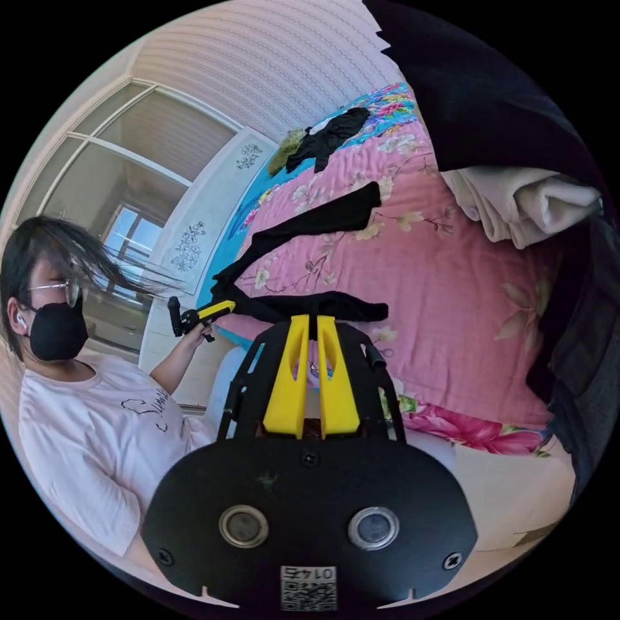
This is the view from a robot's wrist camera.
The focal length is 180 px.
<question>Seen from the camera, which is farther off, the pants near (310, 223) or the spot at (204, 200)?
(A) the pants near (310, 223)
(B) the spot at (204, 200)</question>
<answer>B</answer>
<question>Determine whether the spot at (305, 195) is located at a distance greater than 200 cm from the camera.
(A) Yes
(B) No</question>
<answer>B</answer>
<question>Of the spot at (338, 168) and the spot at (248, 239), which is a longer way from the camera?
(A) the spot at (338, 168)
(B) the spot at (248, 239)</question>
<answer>B</answer>
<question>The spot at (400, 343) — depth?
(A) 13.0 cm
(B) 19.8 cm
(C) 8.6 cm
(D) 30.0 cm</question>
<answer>D</answer>
